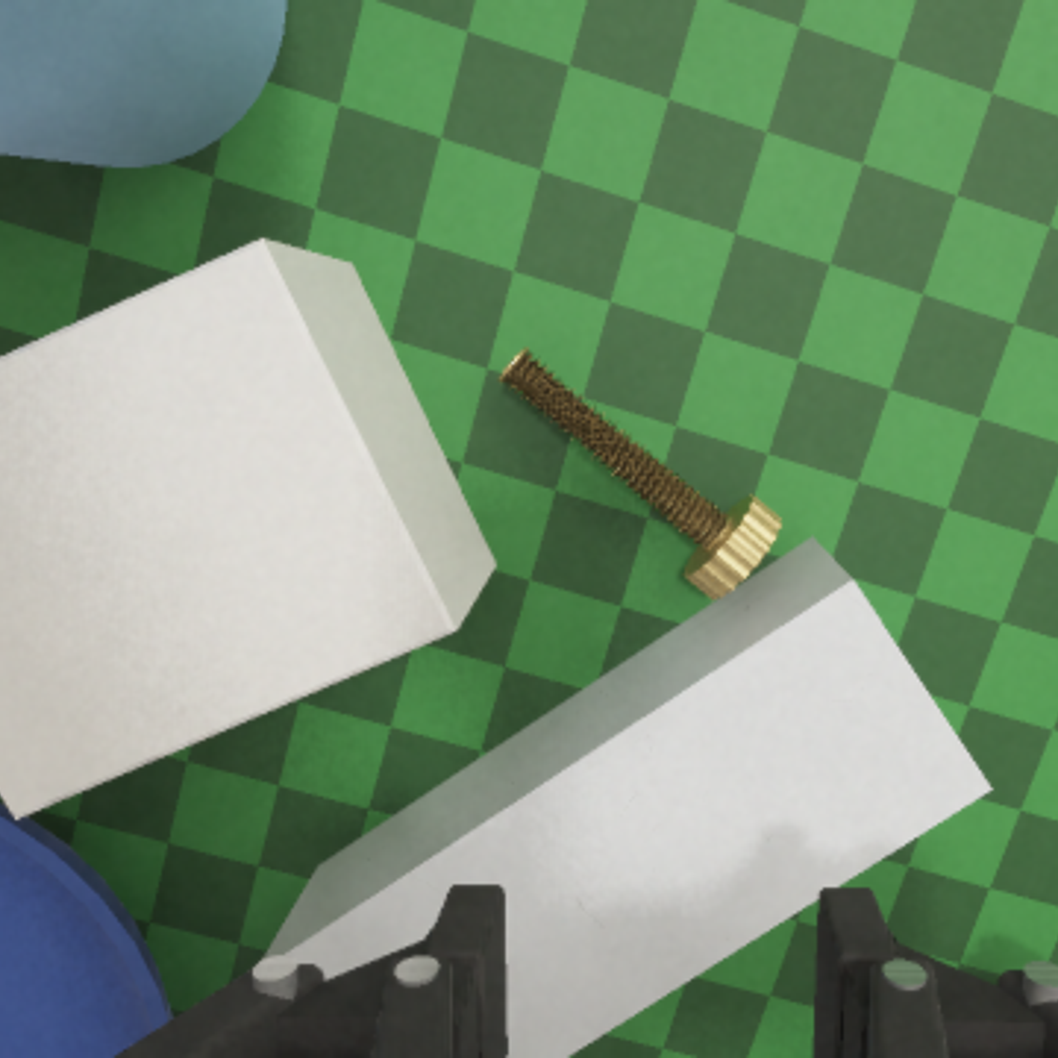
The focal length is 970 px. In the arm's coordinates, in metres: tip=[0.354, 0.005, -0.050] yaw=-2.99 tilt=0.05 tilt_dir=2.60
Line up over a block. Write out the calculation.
Block: at (662, 809)
Going straight down, the gripper lands at: (654, 844)
Error right in the image ≈ 0.001 m
Error up in the image ≈ 0.006 m
Image right, in the arm's axes = (cos(yaw), sin(yaw)) = (cos(-2.99), sin(-2.99)) = (-0.989, -0.151)
Image up, in the arm's axes = (-sin(yaw), cos(yaw)) = (0.151, -0.989)
Move = error right · image right + error up · image up = 0.001 · (-0.989, -0.151) + 0.006 · (0.151, -0.989) = (0.000, -0.006) m
New position = tip + move = (0.354, 0.005) + (0.000, -0.006) = (0.354, -0.001) m
Length of the move = √(0.000² + (-0.006)²) = 0.006 m
Lined up to begin with (within 0.02 m)? 0.006 < 0.02, so yes
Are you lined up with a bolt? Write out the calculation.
Bolt: at (662, 489)
Going straight down, the gripper lands at: (654, 844)
Error right in the image ≈ 0.001 m
Error up in the image ≈ 0.055 m
Image right, in the arm's axes = (cos(yaw), sin(yaw)) = (cos(-2.99), sin(-2.99)) = (-0.989, -0.151)
Image up, in the arm's axes = (-sin(yaw), cos(yaw)) = (0.151, -0.989)
Move = error right · image right + error up · image up = 0.001 · (-0.989, -0.151) + 0.055 · (0.151, -0.989) = (0.007, -0.055) m
New position = tip + move = (0.354, 0.005) + (0.007, -0.055) = (0.361, -0.050) m
Length of the move = √(0.007² + (-0.055)²) = 0.055 m
Lined up (within 0.02 m)? 0.055 ≥ 0.02, so no
